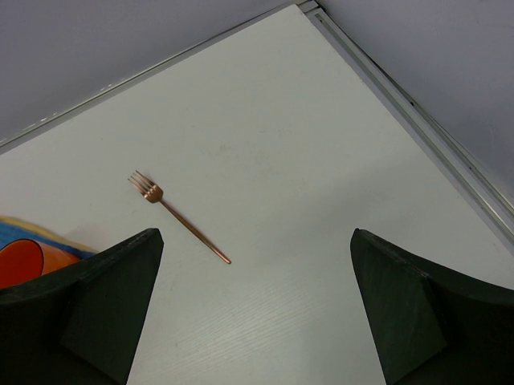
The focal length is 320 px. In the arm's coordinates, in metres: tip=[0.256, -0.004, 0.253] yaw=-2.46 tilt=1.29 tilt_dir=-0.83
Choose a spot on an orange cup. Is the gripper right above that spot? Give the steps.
Orange cup: pixel (20, 260)
Where the gripper would land: (305, 296)
Gap right in the image ~ -0.373 m
Gap up in the image ~ 0.049 m
Image right, in the arm's axes = (cos(yaw), sin(yaw)) = (cos(-2.46), sin(-2.46)) = (-0.777, -0.630)
Image up, in the arm's axes = (-sin(yaw), cos(yaw)) = (0.630, -0.777)
Move = gap right * image right + gap up * image up = -0.373 * (-0.777, -0.630) + 0.049 * (0.630, -0.777) = (0.321, 0.197) m
Target = tip + move = (0.256, -0.004) + (0.321, 0.197) = (0.577, 0.193) m
Length of the move = sqrt(0.321**2 + 0.197**2) = 0.377 m
Lined up (within 0.02 m)? 0.377 >= 0.02, so no
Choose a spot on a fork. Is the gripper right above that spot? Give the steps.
Fork: pixel (181, 219)
Where the gripper would land: (305, 296)
Gap right in the image ~ -0.171 m
Gap up in the image ~ 0.112 m
Image right, in the arm's axes = (cos(yaw), sin(yaw)) = (cos(-2.46), sin(-2.46)) = (-0.777, -0.630)
Image up, in the arm's axes = (-sin(yaw), cos(yaw)) = (0.630, -0.777)
Move = gap right * image right + gap up * image up = -0.171 * (-0.777, -0.630) + 0.112 * (0.630, -0.777) = (0.203, 0.021) m
Target = tip + move = (0.256, -0.004) + (0.203, 0.021) = (0.459, 0.017) m
Length of the move = sqrt(0.203**2 + 0.021**2) = 0.204 m
Lined up (within 0.02 m)? 0.204 >= 0.02, so no
